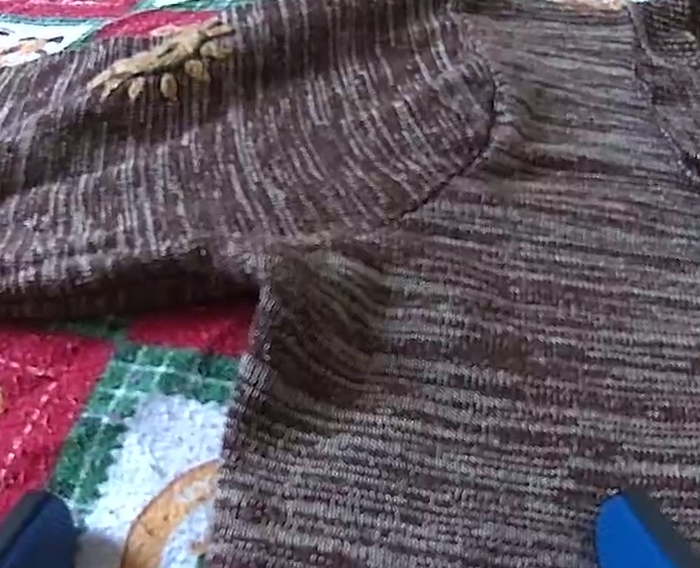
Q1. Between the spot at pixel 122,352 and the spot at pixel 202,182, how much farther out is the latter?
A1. The extra depth of the spot at pixel 202,182 over the spot at pixel 122,352 is 3.7 cm.

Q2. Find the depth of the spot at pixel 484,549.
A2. Measured from the camera, the spot at pixel 484,549 is 10.2 cm away.

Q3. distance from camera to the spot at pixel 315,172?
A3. Measured from the camera, the spot at pixel 315,172 is 17.4 cm away.

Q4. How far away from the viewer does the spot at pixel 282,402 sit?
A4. Measured from the camera, the spot at pixel 282,402 is 12.2 cm away.

